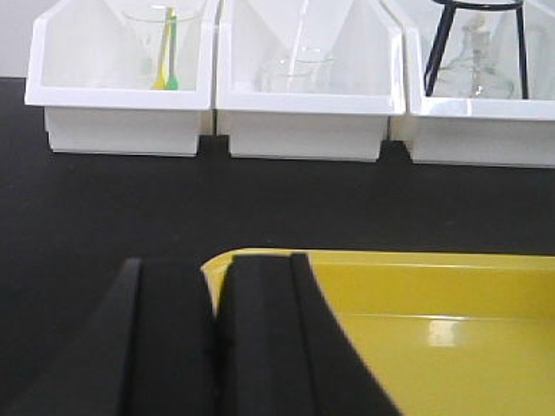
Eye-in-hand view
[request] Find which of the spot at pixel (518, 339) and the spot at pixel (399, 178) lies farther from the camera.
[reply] Farther: the spot at pixel (399, 178)
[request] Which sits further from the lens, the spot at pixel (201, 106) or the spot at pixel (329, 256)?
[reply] The farther one is the spot at pixel (201, 106).
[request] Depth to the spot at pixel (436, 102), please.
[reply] Somewhere near 578 mm.
